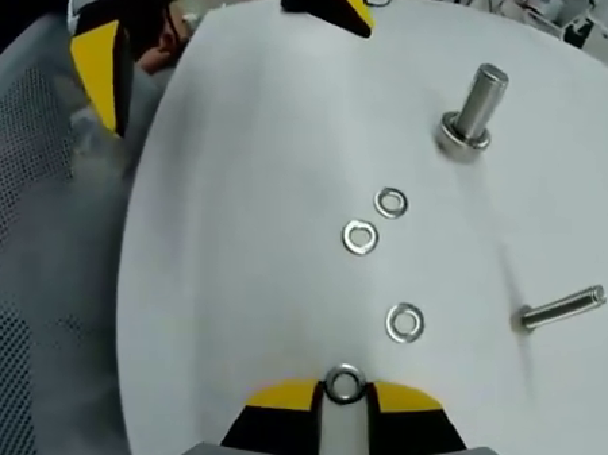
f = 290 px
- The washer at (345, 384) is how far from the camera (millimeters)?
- 115 millimeters
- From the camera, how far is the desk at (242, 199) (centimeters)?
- 17 centimeters
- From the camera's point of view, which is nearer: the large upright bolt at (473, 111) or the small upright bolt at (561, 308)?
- The small upright bolt
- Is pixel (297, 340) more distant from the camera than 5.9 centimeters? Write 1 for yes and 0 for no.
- 1
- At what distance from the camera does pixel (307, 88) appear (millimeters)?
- 211 millimeters
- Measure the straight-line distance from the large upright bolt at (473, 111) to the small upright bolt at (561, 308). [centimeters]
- 12 centimeters
